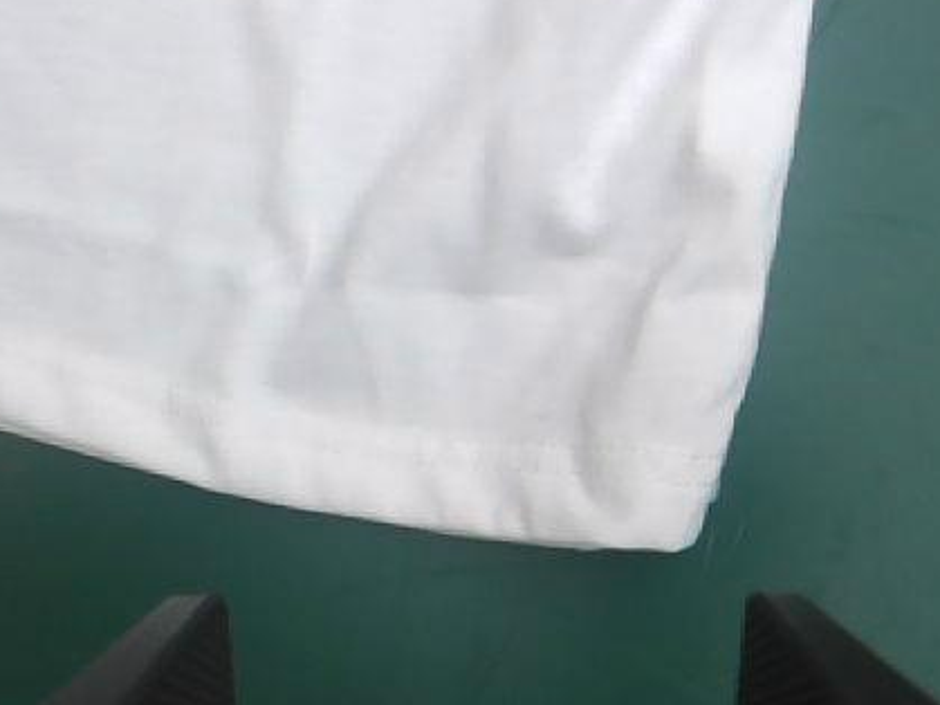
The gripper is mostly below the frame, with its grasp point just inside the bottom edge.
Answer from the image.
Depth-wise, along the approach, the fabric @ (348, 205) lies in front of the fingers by 14.9 cm.
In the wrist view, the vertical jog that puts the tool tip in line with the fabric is 2.1 cm up.
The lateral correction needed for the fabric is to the left.
